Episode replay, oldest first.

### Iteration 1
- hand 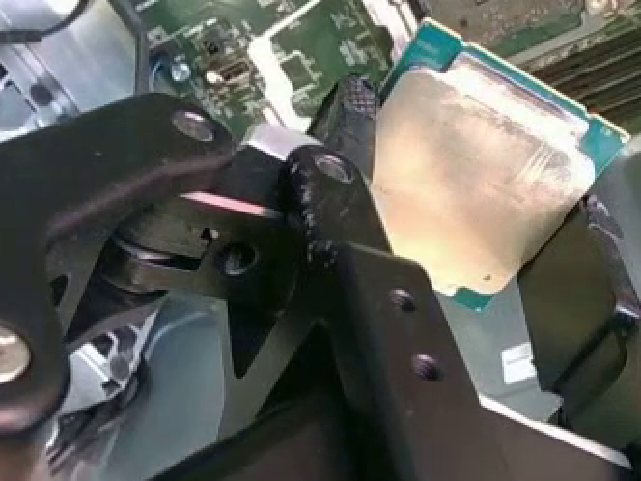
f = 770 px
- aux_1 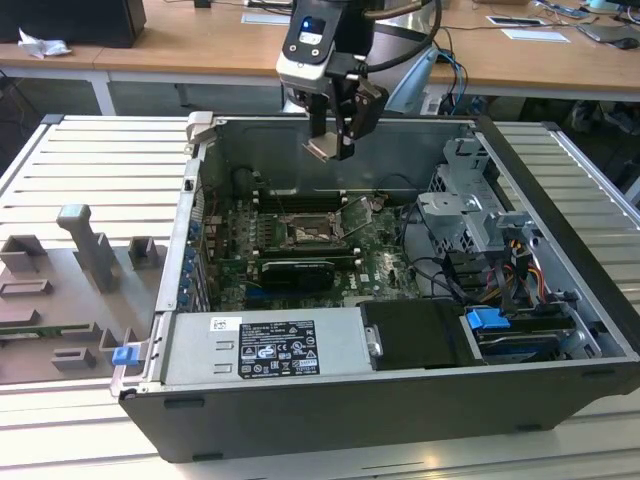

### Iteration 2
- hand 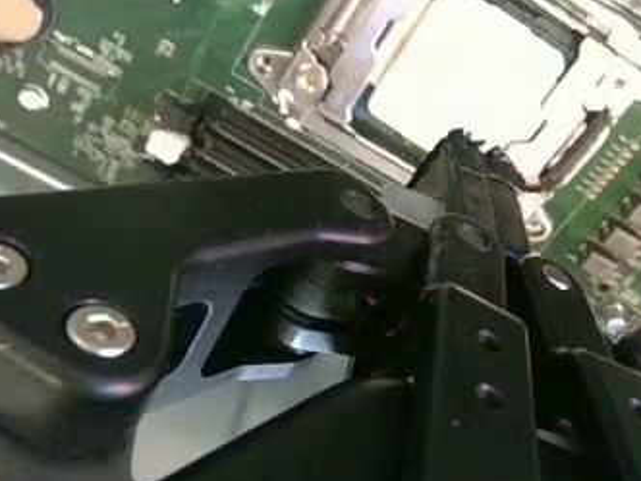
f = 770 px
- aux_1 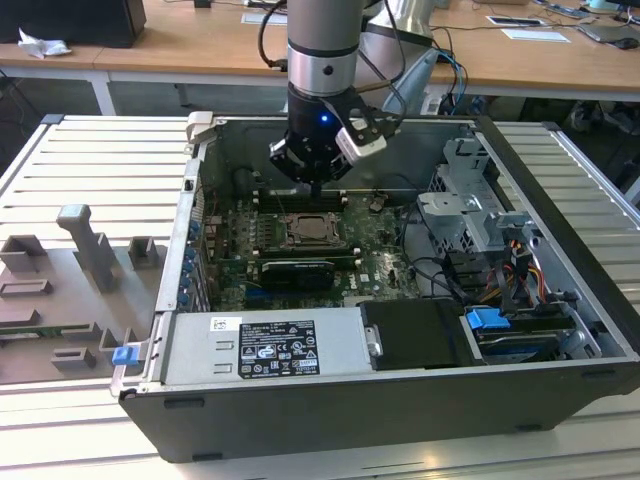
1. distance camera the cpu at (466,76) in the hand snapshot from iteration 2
20.0 cm

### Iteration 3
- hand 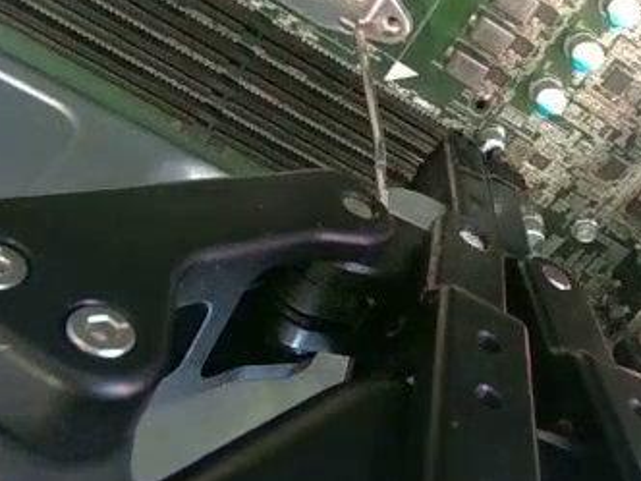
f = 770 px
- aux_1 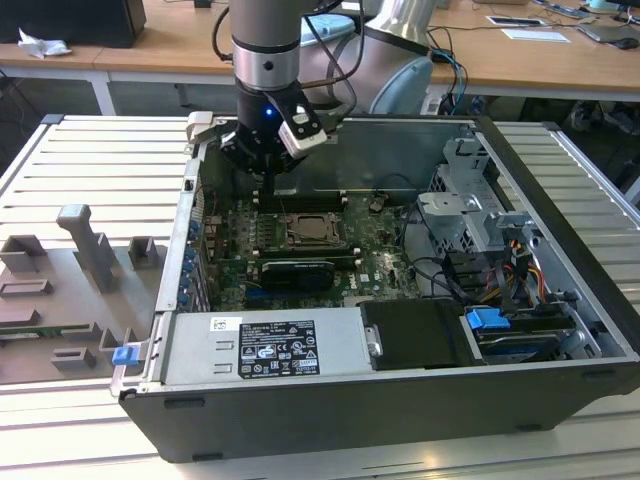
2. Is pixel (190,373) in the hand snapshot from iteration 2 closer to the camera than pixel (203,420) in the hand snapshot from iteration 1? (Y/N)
Y
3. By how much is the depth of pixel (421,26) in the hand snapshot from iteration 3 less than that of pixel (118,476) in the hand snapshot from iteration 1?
14.3 cm
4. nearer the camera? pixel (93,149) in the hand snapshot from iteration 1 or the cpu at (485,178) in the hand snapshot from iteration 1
Pixel (93,149) in the hand snapshot from iteration 1
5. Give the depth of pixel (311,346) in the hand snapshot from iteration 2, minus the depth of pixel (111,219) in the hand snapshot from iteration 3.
2.2 cm
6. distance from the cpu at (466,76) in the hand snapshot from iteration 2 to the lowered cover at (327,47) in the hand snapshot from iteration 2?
3.8 cm
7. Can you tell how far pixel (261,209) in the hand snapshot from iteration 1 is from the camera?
10.9 cm
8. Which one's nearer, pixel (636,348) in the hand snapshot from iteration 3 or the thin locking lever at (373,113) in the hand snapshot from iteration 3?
Pixel (636,348) in the hand snapshot from iteration 3
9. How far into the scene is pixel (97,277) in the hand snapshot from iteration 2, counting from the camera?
7.8 cm
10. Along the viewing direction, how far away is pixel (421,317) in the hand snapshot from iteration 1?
8.5 cm
